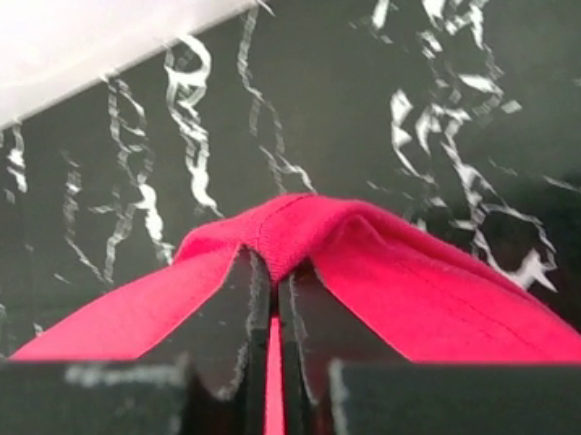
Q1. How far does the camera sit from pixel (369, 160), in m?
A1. 0.269 m

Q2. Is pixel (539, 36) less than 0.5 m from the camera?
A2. Yes

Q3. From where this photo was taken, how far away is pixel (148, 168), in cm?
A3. 32.8 cm

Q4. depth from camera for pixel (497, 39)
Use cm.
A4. 24.6 cm

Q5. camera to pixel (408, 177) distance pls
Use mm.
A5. 260 mm

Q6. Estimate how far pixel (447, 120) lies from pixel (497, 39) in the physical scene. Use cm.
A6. 3.7 cm

